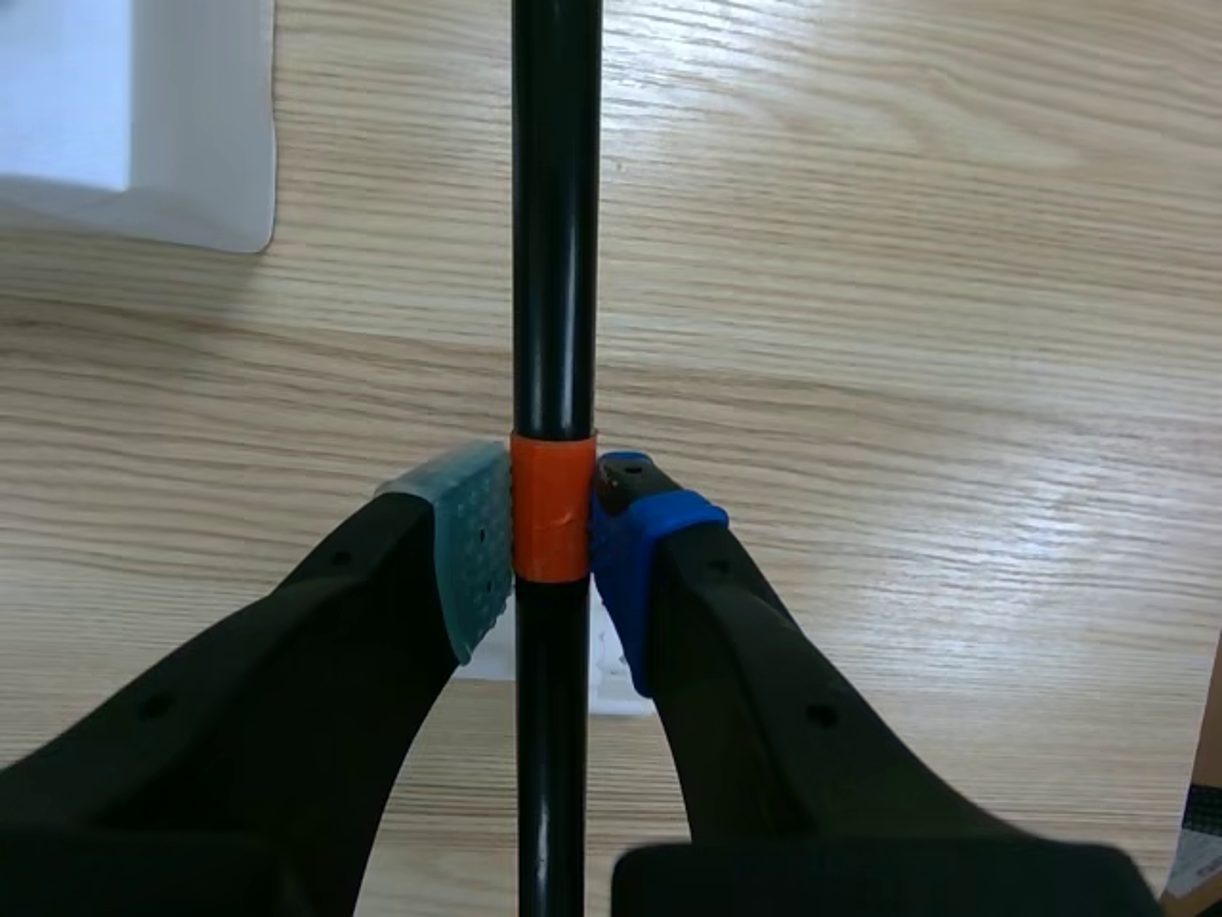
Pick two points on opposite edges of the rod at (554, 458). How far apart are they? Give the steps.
Real size ≈ 1.3 cm
Opposite edges: (510, 458), (594, 458)
Size in pixels = 594 - 510 = 84 px
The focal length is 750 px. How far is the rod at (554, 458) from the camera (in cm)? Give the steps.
Depth = focal length · real size / size in pixels = 750 · 1.3 / 84 = 11.6 cm
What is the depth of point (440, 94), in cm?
22.3
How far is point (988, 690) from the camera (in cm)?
26.9
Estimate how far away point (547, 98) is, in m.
0.101
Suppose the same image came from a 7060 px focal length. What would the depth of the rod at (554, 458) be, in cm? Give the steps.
Depth = focal length · real size / size in pixels = 7060 · 1.3 / 84 = 109.3 cm
